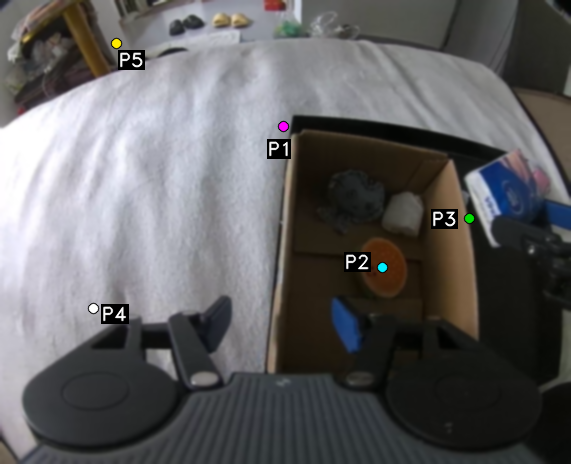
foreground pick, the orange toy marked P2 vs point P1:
The orange toy marked P2
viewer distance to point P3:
269 millimeters
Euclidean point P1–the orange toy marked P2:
230 millimeters
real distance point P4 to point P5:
1646 millimeters
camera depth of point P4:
249 millimeters
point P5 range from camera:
1022 millimeters
